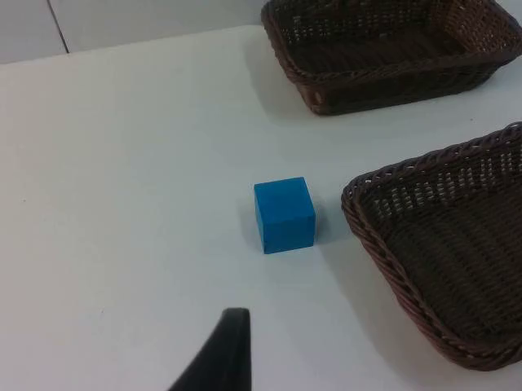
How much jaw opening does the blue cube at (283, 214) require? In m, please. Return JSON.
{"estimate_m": 0.052}
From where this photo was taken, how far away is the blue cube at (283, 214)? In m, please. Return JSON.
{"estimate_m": 0.447}
